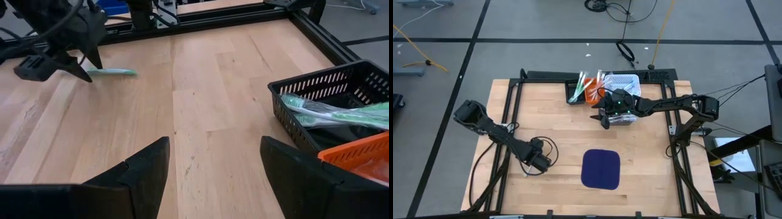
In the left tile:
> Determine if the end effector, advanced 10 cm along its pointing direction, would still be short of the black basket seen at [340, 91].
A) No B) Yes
B
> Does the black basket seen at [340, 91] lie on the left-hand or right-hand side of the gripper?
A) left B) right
B
